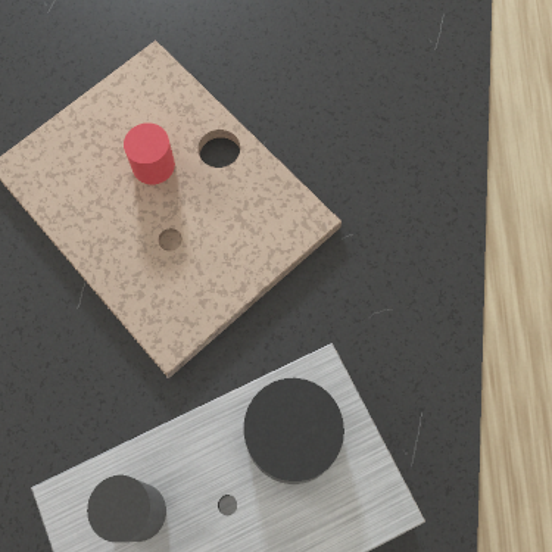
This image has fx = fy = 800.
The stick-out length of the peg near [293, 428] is 1.6cm.
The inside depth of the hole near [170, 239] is 0.4cm.
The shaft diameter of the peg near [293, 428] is 3.6cm.
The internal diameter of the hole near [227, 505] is 0.7cm.
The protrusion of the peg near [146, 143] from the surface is 2.2cm.
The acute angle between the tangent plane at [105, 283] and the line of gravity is 90°.
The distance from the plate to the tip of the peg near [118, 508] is 4.2cm.
